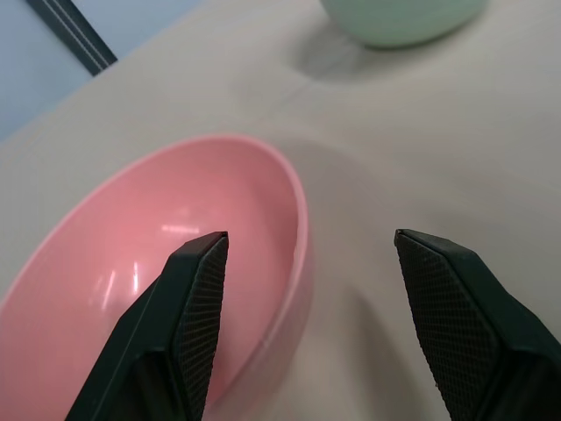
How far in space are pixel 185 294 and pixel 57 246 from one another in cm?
15.4

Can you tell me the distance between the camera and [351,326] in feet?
0.466

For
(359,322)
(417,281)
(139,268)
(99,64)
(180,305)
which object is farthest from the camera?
(99,64)

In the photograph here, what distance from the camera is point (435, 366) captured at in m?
0.079

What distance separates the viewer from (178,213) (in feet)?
0.680

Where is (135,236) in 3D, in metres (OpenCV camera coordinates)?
(-0.086, 0.015, 0.204)

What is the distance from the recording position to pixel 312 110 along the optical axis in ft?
0.877

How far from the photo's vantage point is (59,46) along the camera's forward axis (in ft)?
2.398

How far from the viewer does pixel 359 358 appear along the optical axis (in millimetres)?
134

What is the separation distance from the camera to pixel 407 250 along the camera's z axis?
96 millimetres

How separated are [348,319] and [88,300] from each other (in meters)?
0.140

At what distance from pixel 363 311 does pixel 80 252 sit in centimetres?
15.4

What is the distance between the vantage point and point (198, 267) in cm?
7.5

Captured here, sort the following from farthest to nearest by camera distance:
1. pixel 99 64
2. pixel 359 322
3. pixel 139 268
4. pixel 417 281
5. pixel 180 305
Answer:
pixel 99 64 > pixel 139 268 > pixel 359 322 > pixel 417 281 > pixel 180 305

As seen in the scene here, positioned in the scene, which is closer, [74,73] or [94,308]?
[94,308]

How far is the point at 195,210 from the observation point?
206 millimetres

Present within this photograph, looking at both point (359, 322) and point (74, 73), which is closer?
point (359, 322)

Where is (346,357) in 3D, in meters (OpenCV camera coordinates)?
(0.026, 0.057, 0.136)

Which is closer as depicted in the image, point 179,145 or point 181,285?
point 181,285

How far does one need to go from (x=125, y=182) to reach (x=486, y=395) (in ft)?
0.629

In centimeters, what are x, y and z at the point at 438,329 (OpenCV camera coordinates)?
(3.5, 2.6, 7.6)

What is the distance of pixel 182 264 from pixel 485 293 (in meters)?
0.061

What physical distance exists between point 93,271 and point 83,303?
18mm
